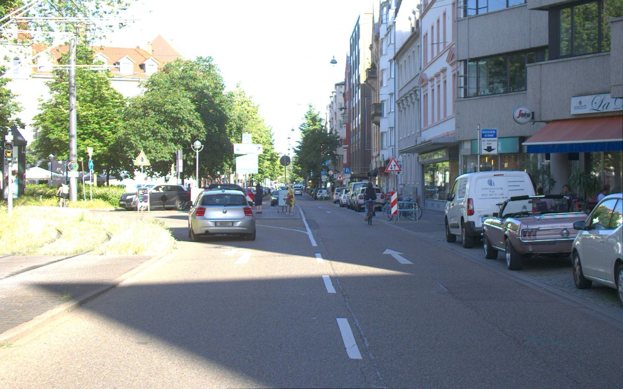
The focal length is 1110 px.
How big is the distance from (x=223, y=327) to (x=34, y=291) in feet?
13.7

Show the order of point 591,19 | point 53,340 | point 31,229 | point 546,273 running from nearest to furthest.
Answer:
point 53,340 < point 546,273 < point 31,229 < point 591,19

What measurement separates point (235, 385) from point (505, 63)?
4806 centimetres

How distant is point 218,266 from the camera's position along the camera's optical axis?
20338 mm

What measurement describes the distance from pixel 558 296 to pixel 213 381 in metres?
8.62

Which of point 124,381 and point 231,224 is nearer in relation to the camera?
point 124,381

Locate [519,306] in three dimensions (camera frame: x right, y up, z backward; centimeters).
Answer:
(273, -150, -1446)

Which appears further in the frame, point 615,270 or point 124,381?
point 615,270

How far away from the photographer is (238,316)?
12.8 metres

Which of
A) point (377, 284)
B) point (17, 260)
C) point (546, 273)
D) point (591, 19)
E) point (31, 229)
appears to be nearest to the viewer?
point (377, 284)

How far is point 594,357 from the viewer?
10296 millimetres

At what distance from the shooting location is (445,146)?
65079 millimetres

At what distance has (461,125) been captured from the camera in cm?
5944

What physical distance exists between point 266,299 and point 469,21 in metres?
42.0

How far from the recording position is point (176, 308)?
44.4 ft

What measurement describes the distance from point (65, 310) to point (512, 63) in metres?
44.5

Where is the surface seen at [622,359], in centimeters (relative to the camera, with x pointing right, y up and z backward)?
(287, -154, -1020)

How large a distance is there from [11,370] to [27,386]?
0.81m

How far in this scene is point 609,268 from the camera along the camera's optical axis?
50.1ft

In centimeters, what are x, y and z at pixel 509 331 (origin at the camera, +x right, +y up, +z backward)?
(214, -150, -1189)

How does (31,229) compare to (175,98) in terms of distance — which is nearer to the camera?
(31,229)

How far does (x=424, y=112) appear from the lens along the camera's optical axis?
78663 millimetres

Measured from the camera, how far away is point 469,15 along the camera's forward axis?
5765 centimetres
